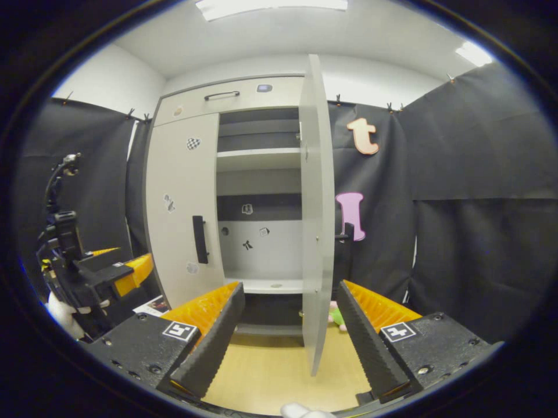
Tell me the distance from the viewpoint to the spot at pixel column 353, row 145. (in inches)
Looks like 40 in.

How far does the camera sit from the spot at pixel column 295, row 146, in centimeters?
Estimated at 74 cm.

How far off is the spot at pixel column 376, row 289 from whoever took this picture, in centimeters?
105 cm or so.

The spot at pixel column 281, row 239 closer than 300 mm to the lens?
No.

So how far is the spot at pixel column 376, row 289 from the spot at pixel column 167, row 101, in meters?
The distance is about 1.63 m.

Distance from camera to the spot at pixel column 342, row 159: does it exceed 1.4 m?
No.

